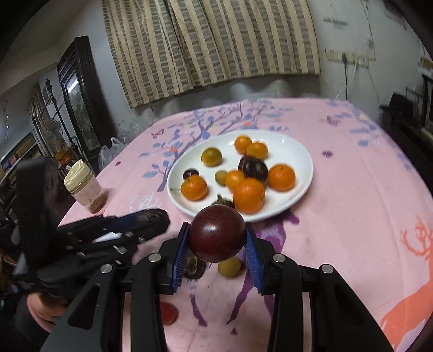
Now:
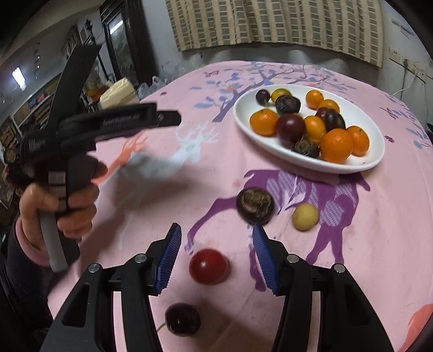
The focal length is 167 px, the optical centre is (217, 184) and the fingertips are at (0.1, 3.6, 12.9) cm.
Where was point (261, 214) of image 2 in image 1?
[191, 272]
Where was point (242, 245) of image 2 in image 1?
[185, 295]
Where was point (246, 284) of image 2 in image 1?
[192, 322]
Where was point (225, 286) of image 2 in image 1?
[177, 325]
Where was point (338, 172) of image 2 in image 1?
[262, 219]
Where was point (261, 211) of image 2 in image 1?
[191, 270]
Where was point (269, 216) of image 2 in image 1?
[200, 271]
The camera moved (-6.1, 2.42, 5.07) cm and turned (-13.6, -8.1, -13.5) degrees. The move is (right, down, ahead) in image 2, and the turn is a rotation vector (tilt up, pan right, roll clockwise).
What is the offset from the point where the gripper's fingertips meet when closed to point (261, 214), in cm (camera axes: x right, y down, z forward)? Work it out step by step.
Match in image 1: (191, 272)
Lens distortion: too large to triangulate
Depth by eye ≈ 14.4 cm
Right of the camera = (x − centre x) × depth ÷ focal length = (261 − 217) × 14.4 ÷ 167 = 3.8 cm
Down from the camera = (y − centre y) × depth ÷ focal length = (214 − 184) × 14.4 ÷ 167 = 2.6 cm
From the fingertips = (right, down, depth) − fingertips = (3.8, 2.6, 14.4) − (0.1, 3.6, 12.9) = (3.7, -1.0, 1.5) cm
Is that point where the fingertips would close? no
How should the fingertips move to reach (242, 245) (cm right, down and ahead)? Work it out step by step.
Match in image 1: (185, 295)
Lens distortion: too large to triangulate
Depth by eye ≈ 14.4 cm
Right of the camera ≈ 2.3 cm
Down from the camera ≈ 5.6 cm
From the fingertips = (right, down, depth) − fingertips = (2.3, 5.6, 14.4) − (0.1, 3.6, 12.9) = (2.2, 2.0, 1.5) cm
Is that point where the fingertips would close? no
